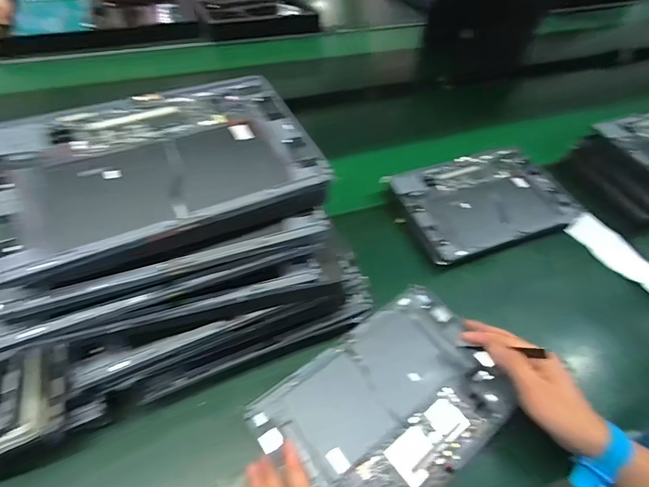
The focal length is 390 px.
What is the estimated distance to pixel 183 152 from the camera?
33.7 cm

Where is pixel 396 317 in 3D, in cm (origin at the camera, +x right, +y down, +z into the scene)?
(8.4, 8.8, 46.0)

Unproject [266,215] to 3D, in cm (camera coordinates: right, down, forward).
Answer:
(-4.9, -2.4, 32.9)

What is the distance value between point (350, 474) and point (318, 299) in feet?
0.534

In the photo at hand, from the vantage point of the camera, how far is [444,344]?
447 mm

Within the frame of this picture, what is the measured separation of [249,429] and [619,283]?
0.497 meters

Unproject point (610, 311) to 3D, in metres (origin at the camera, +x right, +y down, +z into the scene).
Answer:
(0.375, 0.090, 0.506)

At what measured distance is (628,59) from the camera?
1019 millimetres

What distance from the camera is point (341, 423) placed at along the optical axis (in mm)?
394

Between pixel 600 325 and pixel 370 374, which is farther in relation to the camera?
pixel 600 325

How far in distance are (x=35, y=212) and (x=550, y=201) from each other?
641 millimetres

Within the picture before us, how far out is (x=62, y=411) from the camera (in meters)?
0.345

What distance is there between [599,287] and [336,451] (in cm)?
40.6

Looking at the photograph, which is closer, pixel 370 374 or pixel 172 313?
pixel 172 313

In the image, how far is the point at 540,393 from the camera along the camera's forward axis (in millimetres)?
361

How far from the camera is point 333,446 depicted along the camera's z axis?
0.380 metres

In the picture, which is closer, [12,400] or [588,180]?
[12,400]

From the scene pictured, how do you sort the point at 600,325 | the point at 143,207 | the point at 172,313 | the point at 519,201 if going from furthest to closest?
the point at 519,201, the point at 600,325, the point at 172,313, the point at 143,207

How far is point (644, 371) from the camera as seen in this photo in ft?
1.624

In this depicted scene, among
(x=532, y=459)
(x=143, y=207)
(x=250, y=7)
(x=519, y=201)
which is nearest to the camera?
(x=143, y=207)

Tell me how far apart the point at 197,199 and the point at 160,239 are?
0.042m

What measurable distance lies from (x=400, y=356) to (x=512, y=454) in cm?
13.8

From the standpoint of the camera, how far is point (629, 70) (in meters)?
1.060
